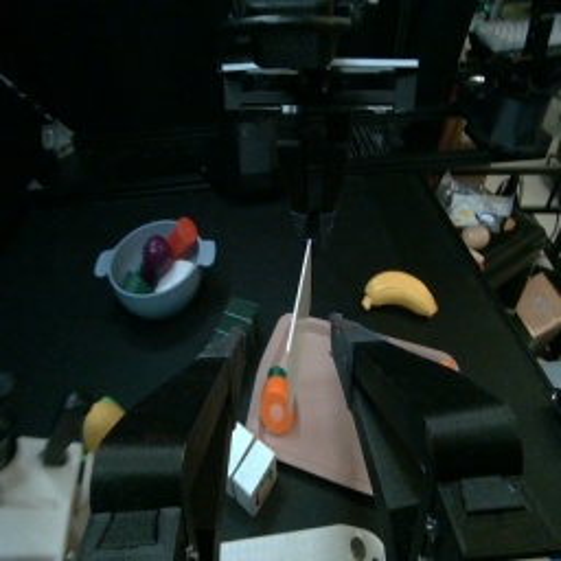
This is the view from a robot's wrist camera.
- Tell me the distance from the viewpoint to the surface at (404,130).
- 927 mm
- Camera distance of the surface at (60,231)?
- 652 mm
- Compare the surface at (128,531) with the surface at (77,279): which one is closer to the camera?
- The surface at (128,531)
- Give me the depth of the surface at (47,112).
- 836 mm
